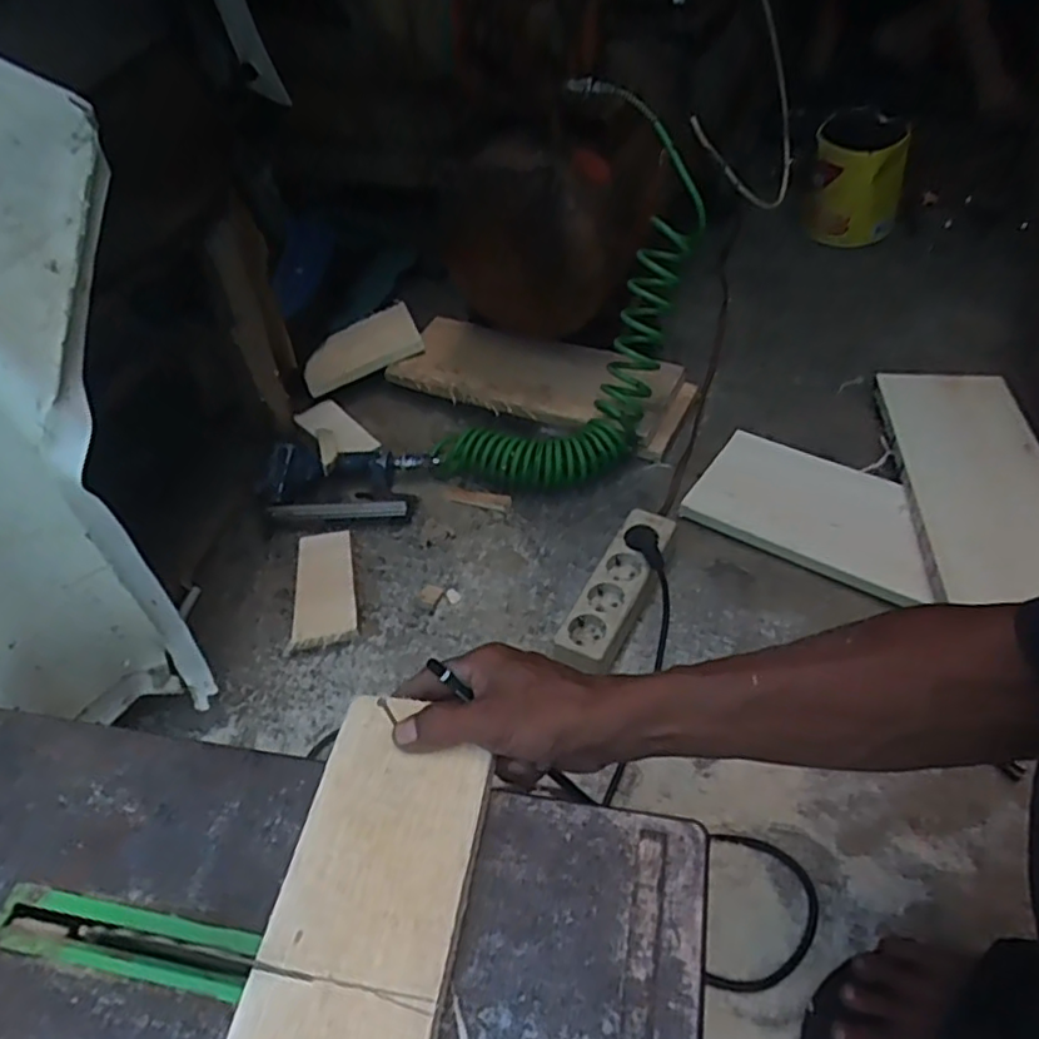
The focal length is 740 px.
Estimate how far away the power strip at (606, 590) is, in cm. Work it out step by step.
Edge pixels: (657, 515), (574, 667)
Real size ≈ 18.4 cm
Size in the image = √((657 - 574)² + (667 - 515)²) = 173 px
Depth = focal length · real size / size in the image = 740 · 18.4 / 173 = 78.7 cm
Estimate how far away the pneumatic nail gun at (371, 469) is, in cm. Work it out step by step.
Edge pixels: (271, 454), (435, 468)
Real size ≈ 20.9 cm
Size in the image = √((435 - 271)² + (468 - 454)²) = 165 px
Depth = focal length · real size / size in the image = 740 · 20.9 / 165 = 93.7 cm
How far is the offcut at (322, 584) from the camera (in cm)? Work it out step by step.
Edge pixels: (322, 533), (322, 648)
Real size ≈ 13.2 cm
Size in the image = 648 - 533 = 115 px
Depth = focal length · real size / size in the image = 740 · 13.2 / 115 = 84.9 cm
